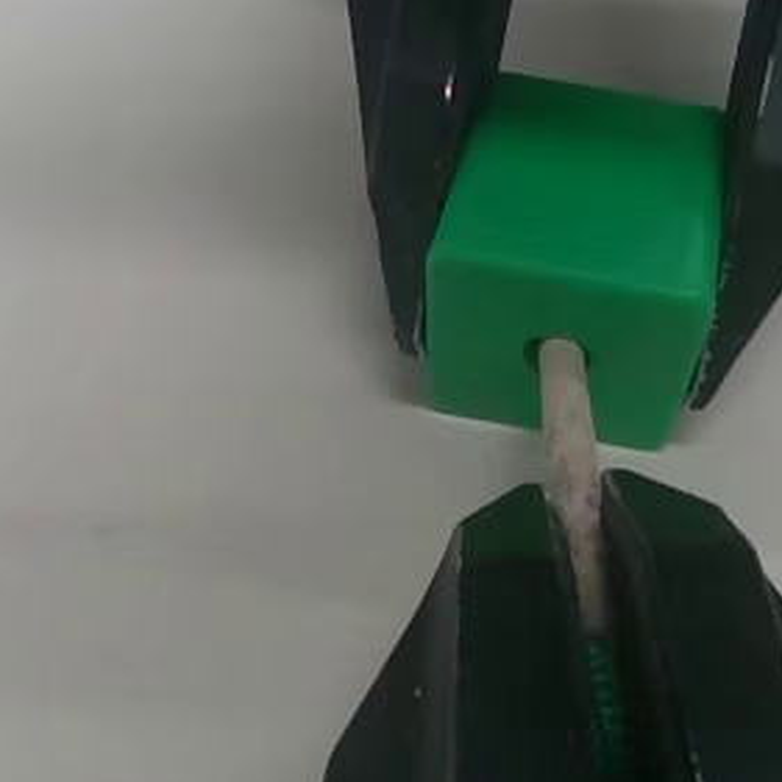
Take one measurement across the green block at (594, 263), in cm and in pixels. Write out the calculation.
Physical span: about 2.7 cm
Opposite edges: (438, 236), (714, 285)
Span in the image = sqrt((714 - 438)^2 + (285 - 236)^2) = 280 px
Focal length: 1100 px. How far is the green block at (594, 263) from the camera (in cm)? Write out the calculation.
Distance from the camera = focal length * physical span / span in the image = 1100 * 2.7 / 280 = 10.6 cm
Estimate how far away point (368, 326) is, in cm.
13.5
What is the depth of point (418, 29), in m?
0.109
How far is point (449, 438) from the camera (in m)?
0.126
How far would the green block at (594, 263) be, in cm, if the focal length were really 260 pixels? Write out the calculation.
Distance from the camera = focal length * physical span / span in the image = 260 * 2.7 / 280 = 2.5 cm
